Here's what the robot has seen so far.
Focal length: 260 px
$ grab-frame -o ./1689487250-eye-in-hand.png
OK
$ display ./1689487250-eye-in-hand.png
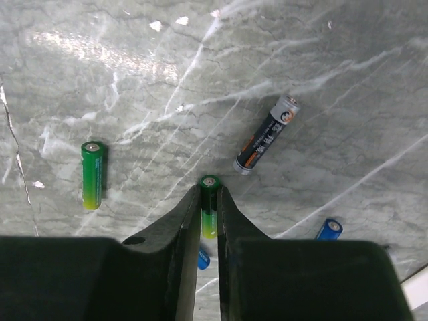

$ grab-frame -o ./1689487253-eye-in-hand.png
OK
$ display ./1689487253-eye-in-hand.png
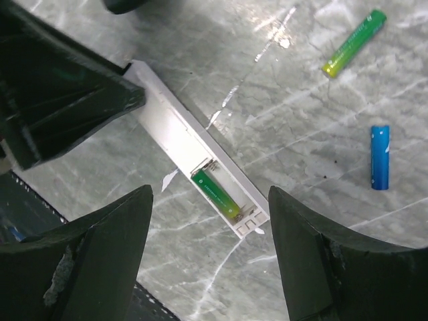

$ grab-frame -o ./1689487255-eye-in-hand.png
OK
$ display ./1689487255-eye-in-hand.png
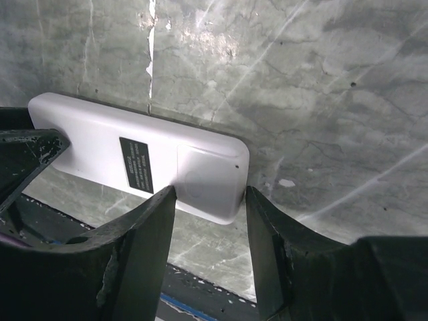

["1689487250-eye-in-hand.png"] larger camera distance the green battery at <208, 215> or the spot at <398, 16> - The green battery at <208, 215>
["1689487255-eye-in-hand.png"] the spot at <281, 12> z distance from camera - 10 centimeters
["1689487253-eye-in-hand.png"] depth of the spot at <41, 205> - 28 centimeters
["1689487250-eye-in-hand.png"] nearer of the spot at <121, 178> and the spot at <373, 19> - The spot at <373, 19>
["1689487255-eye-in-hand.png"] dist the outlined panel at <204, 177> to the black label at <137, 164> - 4 centimeters
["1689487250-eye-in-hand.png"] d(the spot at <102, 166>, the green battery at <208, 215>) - 7 centimeters
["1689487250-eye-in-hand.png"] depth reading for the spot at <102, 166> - 15 centimeters
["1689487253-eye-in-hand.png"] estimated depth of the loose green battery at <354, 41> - 16 centimeters
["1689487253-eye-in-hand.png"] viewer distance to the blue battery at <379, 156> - 17 centimeters
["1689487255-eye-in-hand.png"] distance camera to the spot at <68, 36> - 14 centimeters
